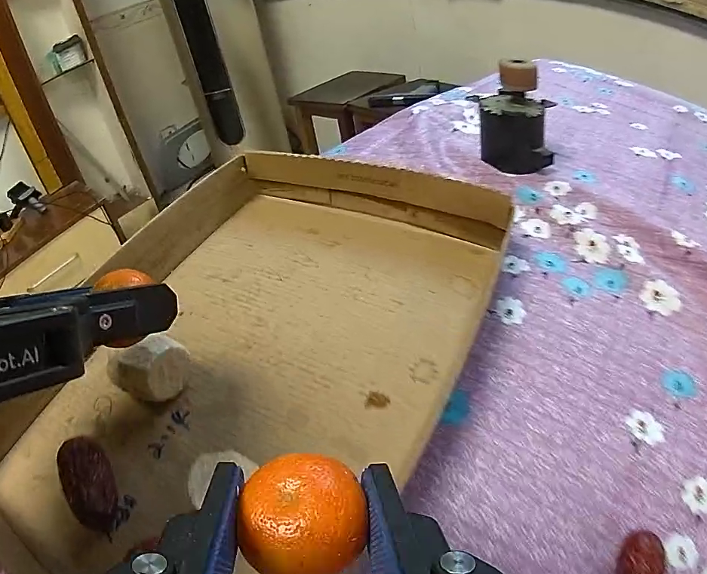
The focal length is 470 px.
(1) Check whether pixel [647, 323] lies at a greater depth than pixel [64, 122].
Solution: No.
(2) How much farther into the scene does pixel [172, 129] lie than pixel [89, 476], in inches? Just the number.
Solution: 71.7
(3) Give me the depth of pixel [456, 444]. Report lengths in inches. Just the number.
Solution: 7.6
